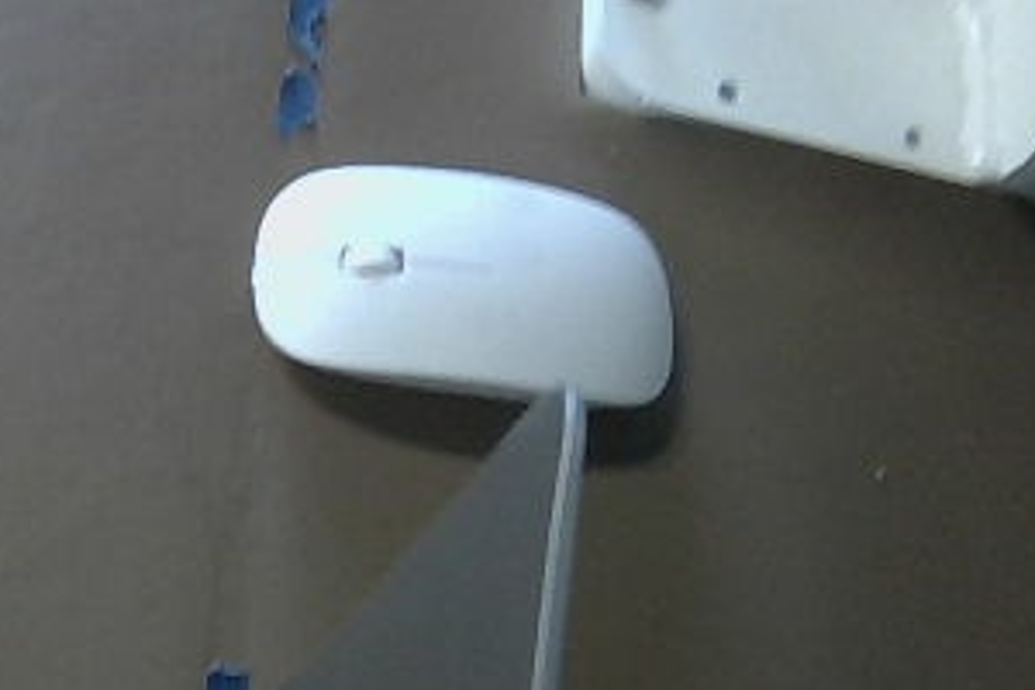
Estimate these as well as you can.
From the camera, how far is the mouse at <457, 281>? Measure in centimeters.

~39.4 centimeters

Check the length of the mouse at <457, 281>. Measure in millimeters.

~109 millimeters

